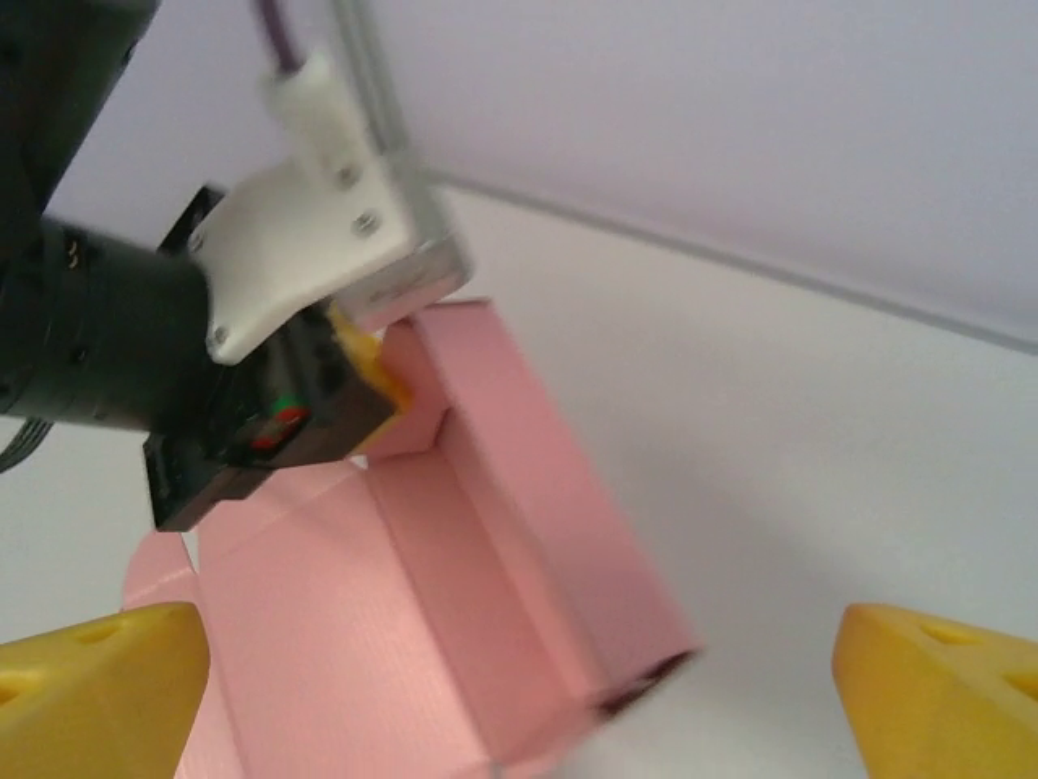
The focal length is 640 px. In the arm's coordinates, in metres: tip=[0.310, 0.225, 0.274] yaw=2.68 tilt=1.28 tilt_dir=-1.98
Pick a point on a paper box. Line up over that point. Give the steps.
Paper box: pixel (487, 552)
Spot straight below the gripper: below the image
Error right in the image ~ -0.047 m
Error up in the image ~ 0.120 m
Image right, in the arm's axes = (cos(yaw), sin(yaw)) = (cos(2.68), sin(2.68)) = (-0.895, 0.445)
Image up, in the arm's axes = (-sin(yaw), cos(yaw)) = (-0.445, -0.895)
Move = error right * image right + error up * image up = -0.047 * (-0.895, 0.445) + 0.120 * (-0.445, -0.895) = (-0.011, -0.128) m
Goal = tip + move = (0.310, 0.225) + (-0.011, -0.128) = (0.299, 0.097) m
Length of the move = sqrt((-0.011)**2 + (-0.128)**2) = 0.128 m
Lined up before moving (within 0.02 m)? 0.128 >= 0.02, so no
